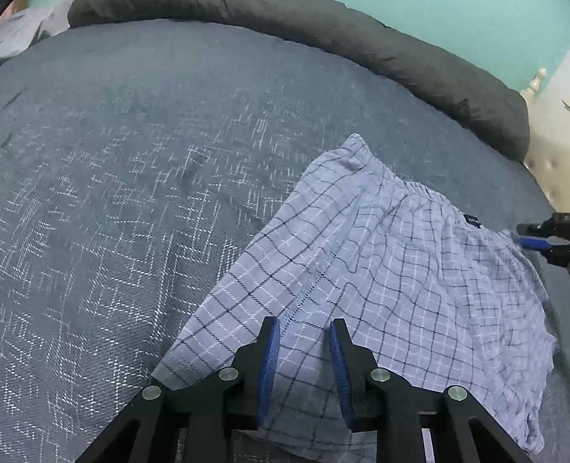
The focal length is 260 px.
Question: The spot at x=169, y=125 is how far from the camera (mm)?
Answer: 191mm

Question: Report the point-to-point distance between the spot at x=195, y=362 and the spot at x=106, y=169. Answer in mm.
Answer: 137mm

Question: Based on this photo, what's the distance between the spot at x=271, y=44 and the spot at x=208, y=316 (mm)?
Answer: 611mm

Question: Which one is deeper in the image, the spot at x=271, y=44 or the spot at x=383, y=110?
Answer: The spot at x=271, y=44

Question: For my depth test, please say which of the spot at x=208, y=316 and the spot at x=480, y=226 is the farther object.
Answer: The spot at x=480, y=226

